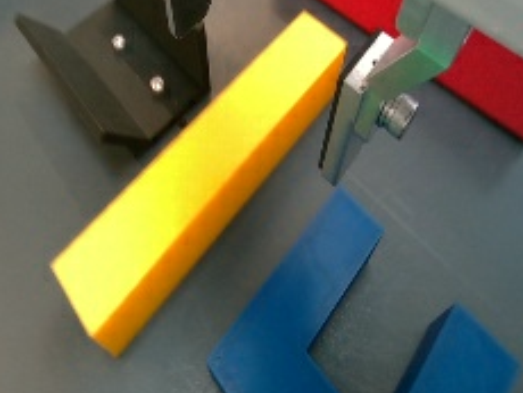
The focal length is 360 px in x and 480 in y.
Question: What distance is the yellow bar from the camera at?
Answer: The depth is 173 millimetres.

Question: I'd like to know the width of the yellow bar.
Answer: About 53 millimetres.

